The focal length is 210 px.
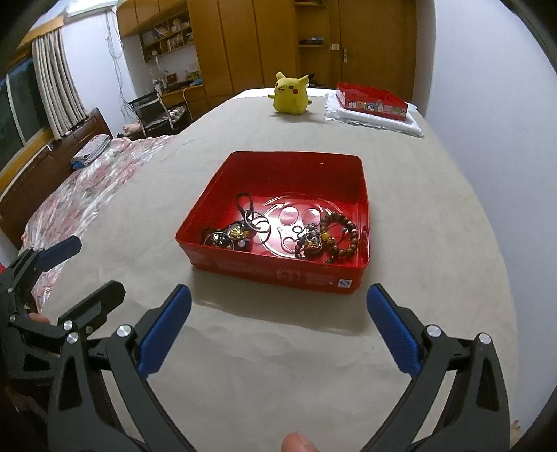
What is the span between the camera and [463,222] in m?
0.31

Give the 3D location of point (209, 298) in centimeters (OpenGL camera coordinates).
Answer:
(-9.6, -9.7, -27.1)

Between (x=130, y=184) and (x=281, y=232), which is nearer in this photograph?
(x=281, y=232)

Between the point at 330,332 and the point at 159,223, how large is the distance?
0.36m

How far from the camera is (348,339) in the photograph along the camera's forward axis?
21.9cm

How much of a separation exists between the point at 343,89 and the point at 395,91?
2.02 meters

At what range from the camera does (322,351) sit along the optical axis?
0.21 meters

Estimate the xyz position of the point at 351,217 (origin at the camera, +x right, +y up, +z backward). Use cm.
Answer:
(12.1, 1.7, -34.6)

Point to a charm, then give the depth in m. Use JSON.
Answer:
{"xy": [331, 238], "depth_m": 0.310}

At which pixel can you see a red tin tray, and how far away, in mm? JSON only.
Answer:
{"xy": [291, 160], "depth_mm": 388}

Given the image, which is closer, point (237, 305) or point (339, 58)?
point (237, 305)

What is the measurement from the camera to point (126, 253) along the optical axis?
0.34 meters

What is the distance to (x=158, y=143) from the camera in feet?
4.92

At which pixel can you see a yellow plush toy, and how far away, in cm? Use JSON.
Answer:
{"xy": [291, 94], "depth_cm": 61.6}

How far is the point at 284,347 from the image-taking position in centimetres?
22.2

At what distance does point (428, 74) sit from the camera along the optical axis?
1322mm

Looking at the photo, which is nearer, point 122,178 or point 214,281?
point 214,281

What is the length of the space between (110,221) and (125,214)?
2.17 inches

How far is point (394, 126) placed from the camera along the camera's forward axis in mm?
584

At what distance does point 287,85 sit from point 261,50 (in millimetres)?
1588
